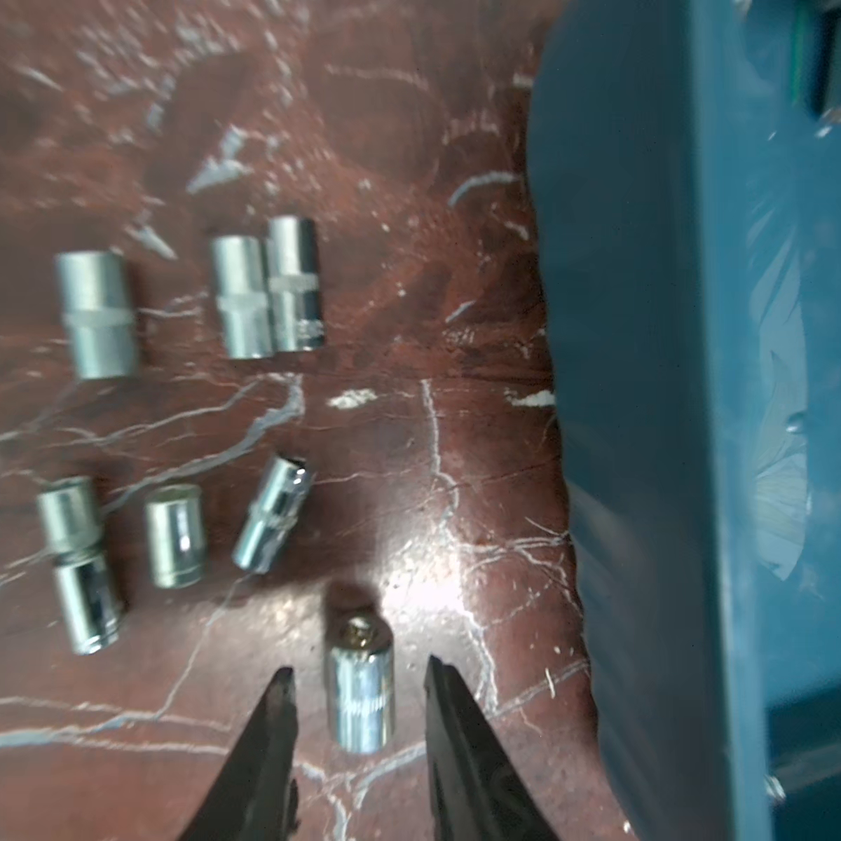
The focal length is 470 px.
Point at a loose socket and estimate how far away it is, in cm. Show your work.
Pixel: (357, 706)
Edge pixels: (326, 681), (394, 681)
Apparent span = 394 - 326 = 68 px
True span ≈ 1.7 cm
Distance = focal length * true span / apparent span = 470 * 1.7 / 68 = 11.8 cm
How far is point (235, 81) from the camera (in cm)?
10.1
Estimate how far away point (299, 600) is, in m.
0.124
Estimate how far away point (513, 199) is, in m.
0.113
